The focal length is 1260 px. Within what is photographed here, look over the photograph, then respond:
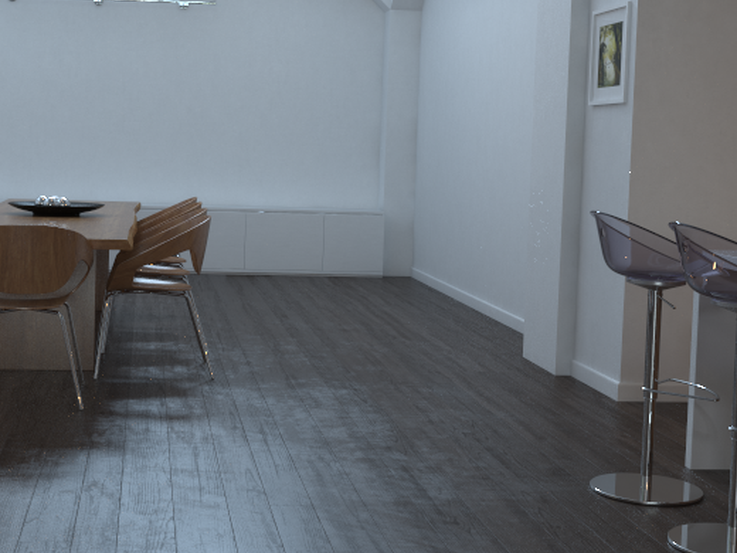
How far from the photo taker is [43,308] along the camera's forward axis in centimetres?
564

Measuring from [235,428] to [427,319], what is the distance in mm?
3866

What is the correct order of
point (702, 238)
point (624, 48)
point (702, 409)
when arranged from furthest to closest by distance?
point (624, 48), point (702, 409), point (702, 238)

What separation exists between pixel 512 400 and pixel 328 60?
653cm

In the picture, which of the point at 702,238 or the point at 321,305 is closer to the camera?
the point at 702,238

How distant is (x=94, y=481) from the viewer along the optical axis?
4465 mm

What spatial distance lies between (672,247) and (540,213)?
2970 millimetres

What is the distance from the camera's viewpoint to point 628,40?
628cm

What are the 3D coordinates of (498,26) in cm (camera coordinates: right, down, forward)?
(96, -186, 932)

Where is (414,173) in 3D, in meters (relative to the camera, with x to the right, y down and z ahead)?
(0.44, -0.99, 12.08)

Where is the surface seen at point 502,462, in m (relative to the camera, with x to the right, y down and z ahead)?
(0.52, 0.73, 5.01)

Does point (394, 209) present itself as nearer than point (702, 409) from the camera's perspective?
No

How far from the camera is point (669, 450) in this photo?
5360mm

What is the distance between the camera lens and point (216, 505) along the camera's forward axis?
424cm

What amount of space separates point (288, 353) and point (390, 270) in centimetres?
483

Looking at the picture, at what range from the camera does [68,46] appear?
1168 centimetres

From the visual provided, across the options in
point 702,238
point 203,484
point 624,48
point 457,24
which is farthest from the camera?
point 457,24

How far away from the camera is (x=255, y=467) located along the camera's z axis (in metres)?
4.77

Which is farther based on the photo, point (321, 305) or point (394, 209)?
point (394, 209)

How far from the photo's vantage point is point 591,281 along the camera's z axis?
6777 millimetres

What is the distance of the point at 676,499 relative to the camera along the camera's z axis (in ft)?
14.9

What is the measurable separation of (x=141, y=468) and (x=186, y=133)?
7.64m

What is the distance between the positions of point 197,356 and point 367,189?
5416 millimetres
